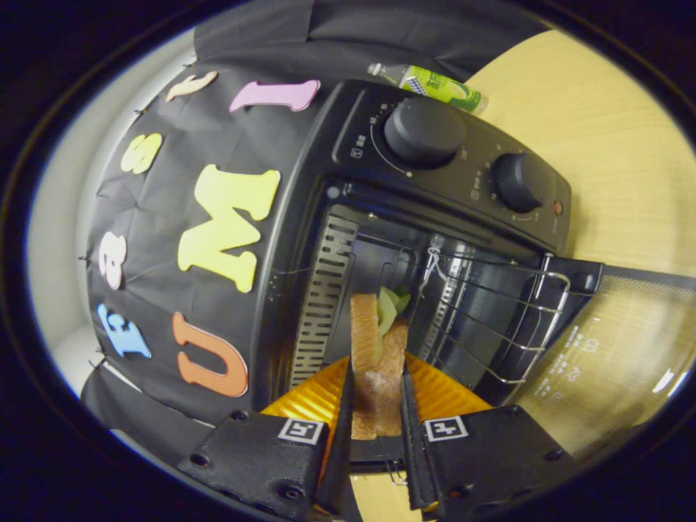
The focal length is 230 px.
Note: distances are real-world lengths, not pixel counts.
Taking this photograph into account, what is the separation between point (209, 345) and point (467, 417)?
68.4 centimetres

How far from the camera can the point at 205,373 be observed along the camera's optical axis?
20.99 inches

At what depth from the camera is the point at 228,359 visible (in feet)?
1.74

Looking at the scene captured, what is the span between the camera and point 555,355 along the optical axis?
9.8cm

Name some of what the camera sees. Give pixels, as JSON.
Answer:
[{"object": "black toaster oven", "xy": [414, 210]}, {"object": "light wooden table", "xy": [624, 145]}, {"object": "wire rack", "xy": [486, 312]}, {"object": "green-labelled plastic bottle", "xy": [439, 85]}]

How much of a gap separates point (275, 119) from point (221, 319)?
603mm

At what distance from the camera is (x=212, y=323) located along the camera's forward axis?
0.54 m

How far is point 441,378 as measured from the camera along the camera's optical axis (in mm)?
102

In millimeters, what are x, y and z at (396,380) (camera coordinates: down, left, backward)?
(73, -24, -107)

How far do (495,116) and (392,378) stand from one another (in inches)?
14.51

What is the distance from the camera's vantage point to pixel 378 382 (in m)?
0.11

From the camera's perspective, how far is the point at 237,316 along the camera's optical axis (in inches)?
20.55

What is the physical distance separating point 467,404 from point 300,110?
676 mm

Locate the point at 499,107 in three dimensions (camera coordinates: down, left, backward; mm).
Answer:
(-256, -201, -202)

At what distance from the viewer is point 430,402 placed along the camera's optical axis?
0.263ft
